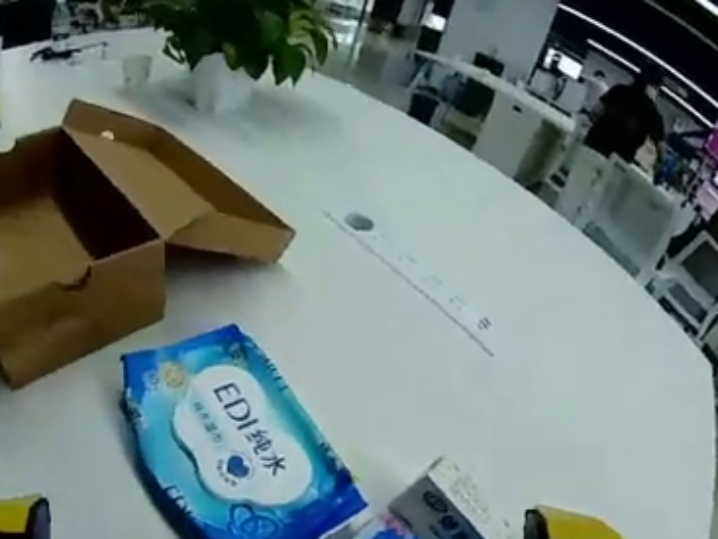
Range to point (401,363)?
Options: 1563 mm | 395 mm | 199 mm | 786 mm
395 mm

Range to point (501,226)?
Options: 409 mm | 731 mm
731 mm

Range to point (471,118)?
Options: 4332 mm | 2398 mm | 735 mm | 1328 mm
4332 mm

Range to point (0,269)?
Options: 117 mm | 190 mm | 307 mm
307 mm

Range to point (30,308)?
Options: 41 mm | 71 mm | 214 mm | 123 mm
214 mm

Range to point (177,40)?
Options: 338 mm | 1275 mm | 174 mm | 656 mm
656 mm

